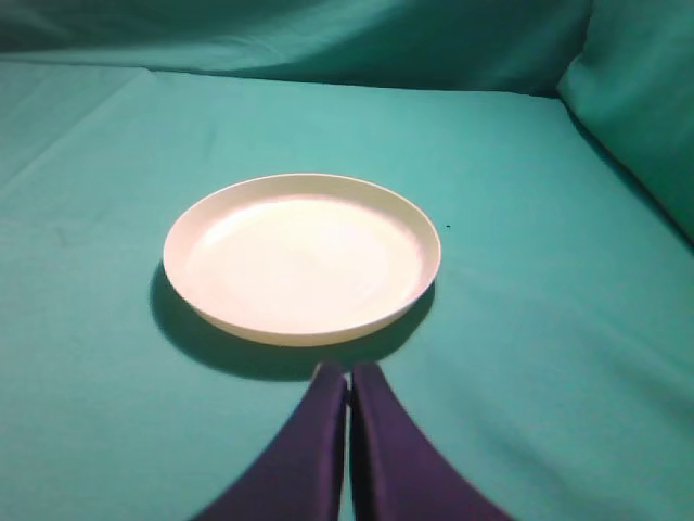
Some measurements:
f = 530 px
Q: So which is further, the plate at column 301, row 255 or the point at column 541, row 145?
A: the point at column 541, row 145
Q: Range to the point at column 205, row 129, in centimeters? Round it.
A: about 54cm
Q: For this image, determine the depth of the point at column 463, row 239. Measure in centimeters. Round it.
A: about 40cm
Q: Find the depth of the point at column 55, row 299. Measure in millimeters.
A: about 330mm
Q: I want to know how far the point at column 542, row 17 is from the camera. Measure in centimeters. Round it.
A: about 63cm
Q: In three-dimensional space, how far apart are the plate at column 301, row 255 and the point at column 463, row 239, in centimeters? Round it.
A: about 12cm
